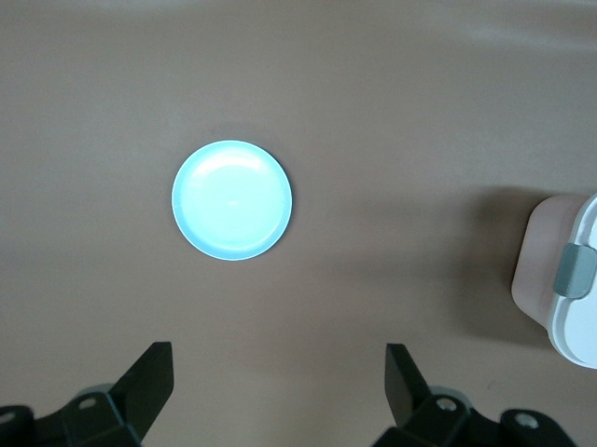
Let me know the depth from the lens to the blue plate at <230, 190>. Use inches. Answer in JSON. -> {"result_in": 22.4}
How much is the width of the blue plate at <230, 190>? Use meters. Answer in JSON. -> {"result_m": 0.186}
